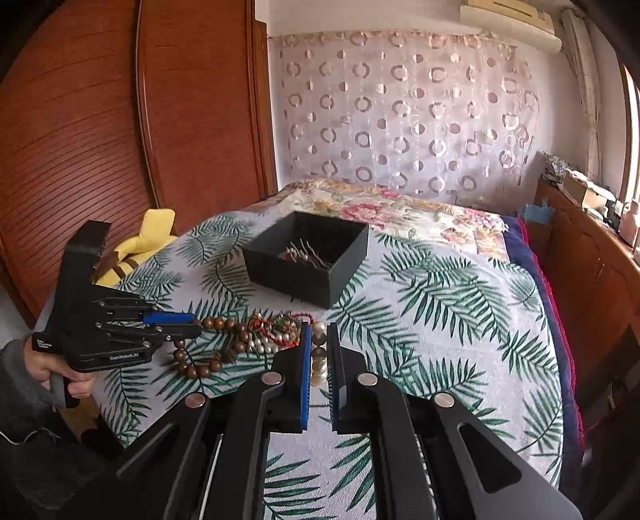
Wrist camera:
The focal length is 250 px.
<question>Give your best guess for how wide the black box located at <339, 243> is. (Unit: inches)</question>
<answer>Approximately 5.6 in.</answer>
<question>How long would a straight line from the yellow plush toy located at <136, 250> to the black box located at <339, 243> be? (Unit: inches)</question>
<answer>About 23.9 in, straight-line.</answer>
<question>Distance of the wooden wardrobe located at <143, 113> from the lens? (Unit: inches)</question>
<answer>Its depth is about 24.0 in.</answer>
